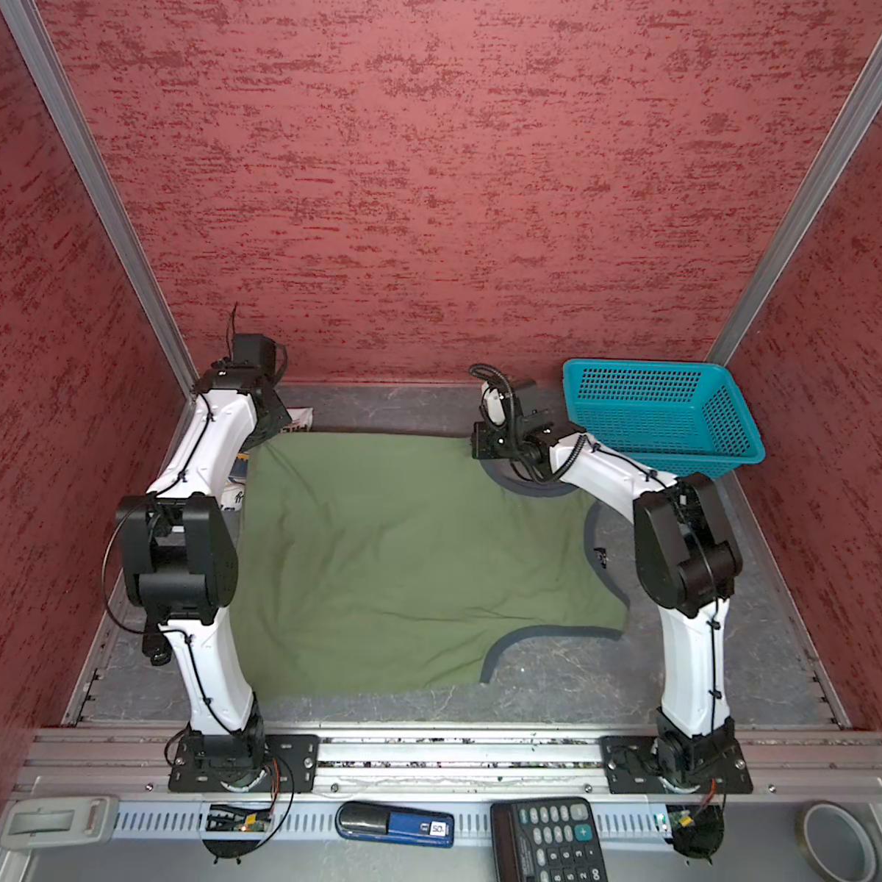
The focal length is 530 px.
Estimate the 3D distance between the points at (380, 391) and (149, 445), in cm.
50.0
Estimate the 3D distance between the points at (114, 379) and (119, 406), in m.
0.051
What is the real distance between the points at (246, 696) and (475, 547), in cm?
46.3
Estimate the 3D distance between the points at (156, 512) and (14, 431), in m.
0.354
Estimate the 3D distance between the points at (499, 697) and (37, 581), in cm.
70.0
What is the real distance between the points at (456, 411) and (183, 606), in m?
0.774
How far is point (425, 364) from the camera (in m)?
1.223
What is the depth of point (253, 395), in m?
0.681
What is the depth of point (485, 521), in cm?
98.9
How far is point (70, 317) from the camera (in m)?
0.858
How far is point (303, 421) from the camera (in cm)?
113.0
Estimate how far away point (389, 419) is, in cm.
118.4
